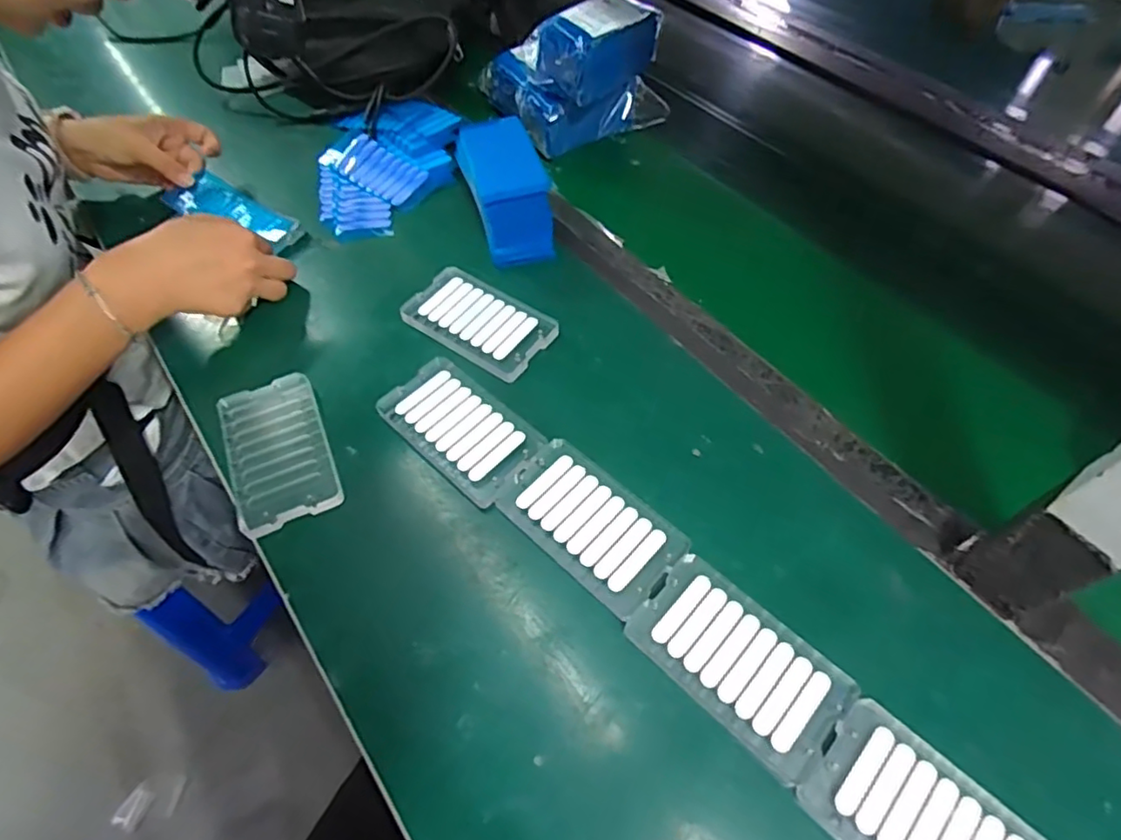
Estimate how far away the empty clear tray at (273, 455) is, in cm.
45.3
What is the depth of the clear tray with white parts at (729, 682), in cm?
36.1
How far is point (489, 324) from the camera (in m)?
0.51
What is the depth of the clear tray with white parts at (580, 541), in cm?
41.1
